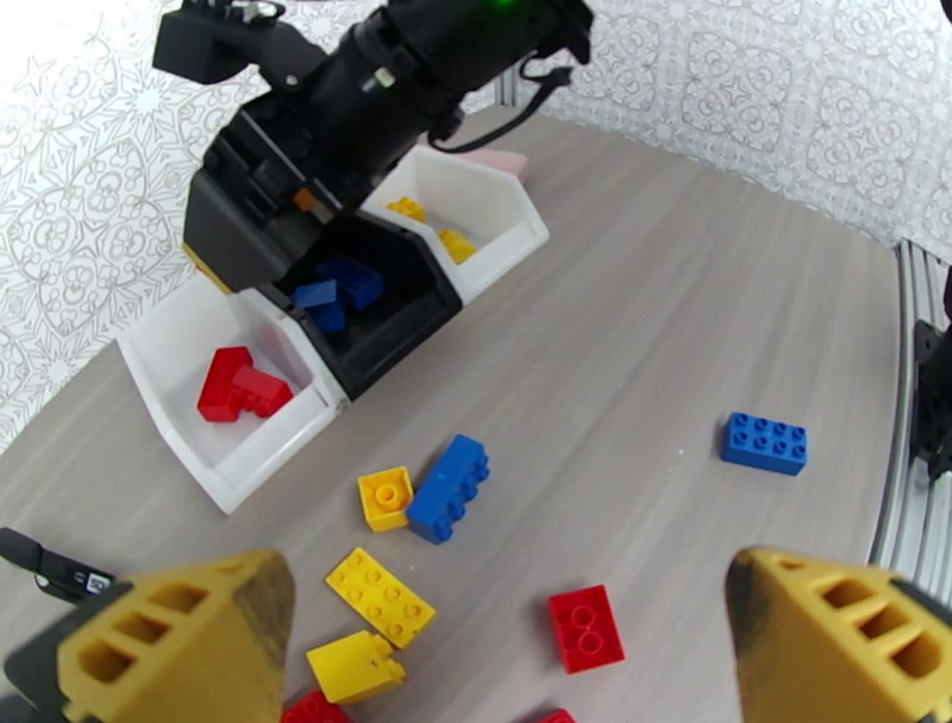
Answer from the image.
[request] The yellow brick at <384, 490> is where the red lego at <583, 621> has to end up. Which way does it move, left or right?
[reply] left
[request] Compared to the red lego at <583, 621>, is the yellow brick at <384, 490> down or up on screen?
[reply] up
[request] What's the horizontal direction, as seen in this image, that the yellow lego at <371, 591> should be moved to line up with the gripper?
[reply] right
